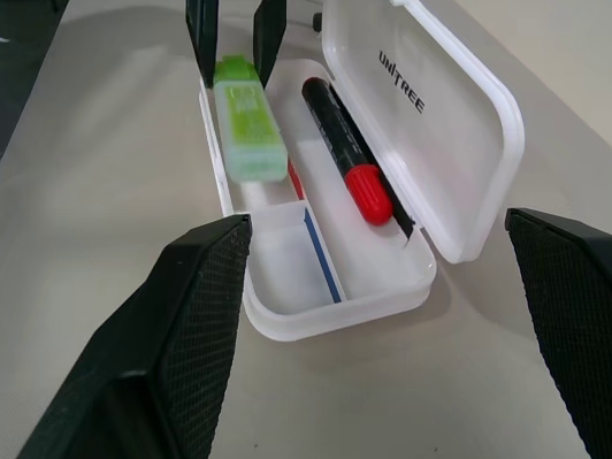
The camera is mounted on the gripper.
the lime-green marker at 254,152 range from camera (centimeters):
22
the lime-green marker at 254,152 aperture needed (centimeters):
3
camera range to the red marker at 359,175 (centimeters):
24
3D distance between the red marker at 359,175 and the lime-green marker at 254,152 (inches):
2
